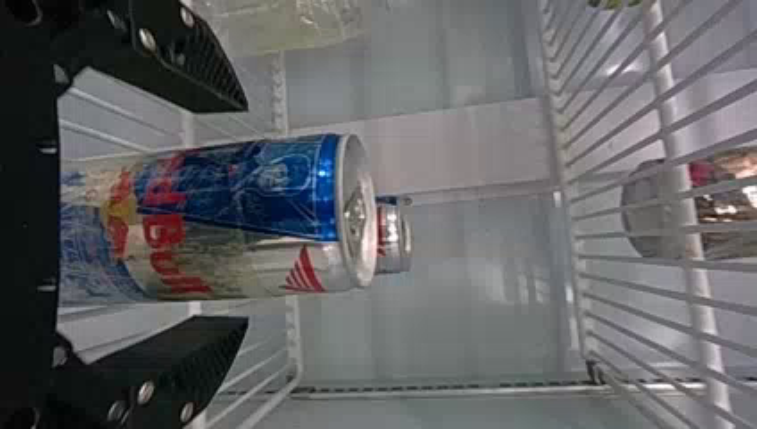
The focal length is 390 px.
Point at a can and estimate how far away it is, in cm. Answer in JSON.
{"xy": [232, 220], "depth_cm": 10.8}
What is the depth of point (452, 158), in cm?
39.6
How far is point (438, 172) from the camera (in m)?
0.40
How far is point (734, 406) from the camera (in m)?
0.29
